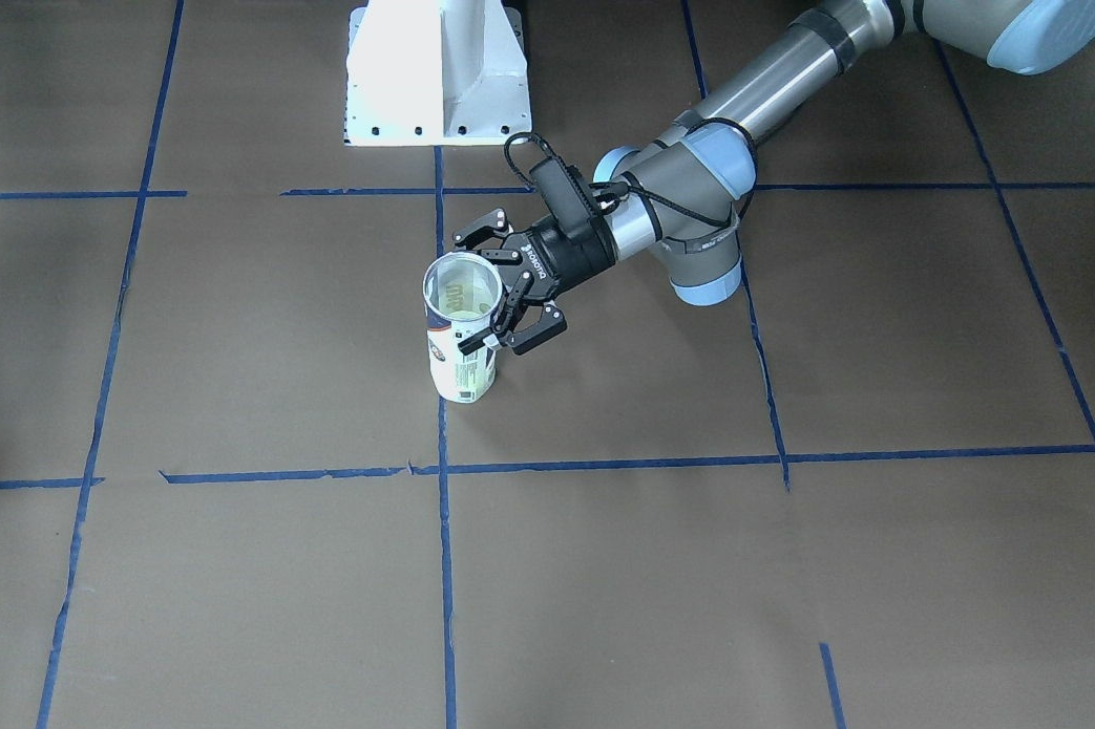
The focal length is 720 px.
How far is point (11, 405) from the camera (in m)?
0.84
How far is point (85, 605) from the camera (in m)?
0.76
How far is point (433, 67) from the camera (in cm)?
95.6
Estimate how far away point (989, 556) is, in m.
0.82
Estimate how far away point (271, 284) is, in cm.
92.5
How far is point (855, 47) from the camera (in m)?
0.80
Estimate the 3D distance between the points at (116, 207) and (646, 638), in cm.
85.6
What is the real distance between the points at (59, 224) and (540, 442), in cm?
68.5
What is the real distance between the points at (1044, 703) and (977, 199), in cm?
66.9
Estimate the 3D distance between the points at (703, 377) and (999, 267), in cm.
45.7
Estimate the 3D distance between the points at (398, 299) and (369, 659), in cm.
43.0
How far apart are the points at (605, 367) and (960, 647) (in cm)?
48.8
